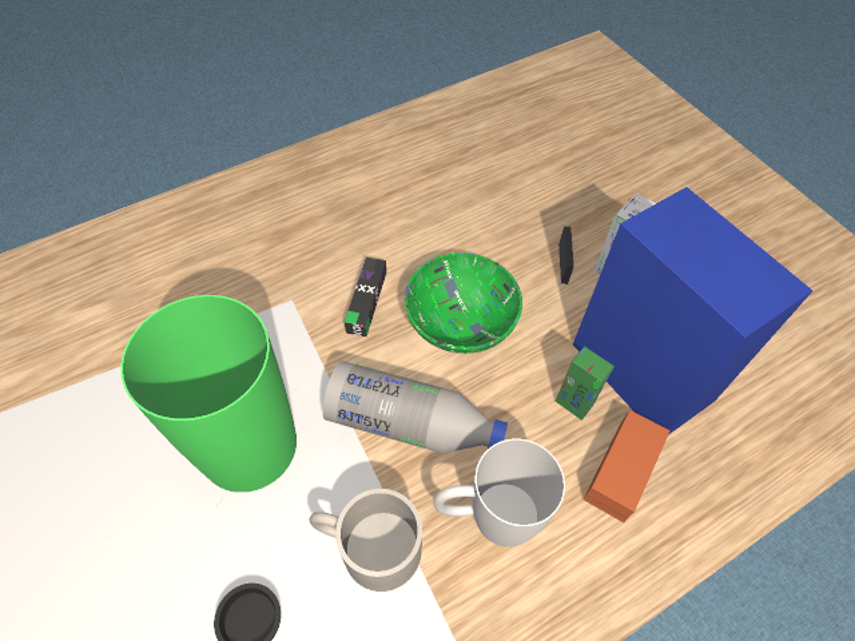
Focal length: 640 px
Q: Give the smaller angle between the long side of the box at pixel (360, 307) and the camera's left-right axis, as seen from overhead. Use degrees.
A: 78
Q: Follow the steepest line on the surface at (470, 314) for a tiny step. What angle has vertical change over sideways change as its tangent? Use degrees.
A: 2
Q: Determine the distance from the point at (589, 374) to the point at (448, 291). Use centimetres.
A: 21
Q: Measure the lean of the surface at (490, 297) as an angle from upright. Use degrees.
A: 47
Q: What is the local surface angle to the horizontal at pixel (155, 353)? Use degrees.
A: 89
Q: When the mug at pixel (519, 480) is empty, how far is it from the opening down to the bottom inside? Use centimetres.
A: 10
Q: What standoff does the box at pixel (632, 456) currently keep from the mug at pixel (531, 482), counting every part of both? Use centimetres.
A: 4
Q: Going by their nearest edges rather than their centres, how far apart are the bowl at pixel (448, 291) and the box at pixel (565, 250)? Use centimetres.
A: 7
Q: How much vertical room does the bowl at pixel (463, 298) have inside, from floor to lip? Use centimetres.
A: 5
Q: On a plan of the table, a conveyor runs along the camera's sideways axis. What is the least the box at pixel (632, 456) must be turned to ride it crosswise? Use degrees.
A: 31
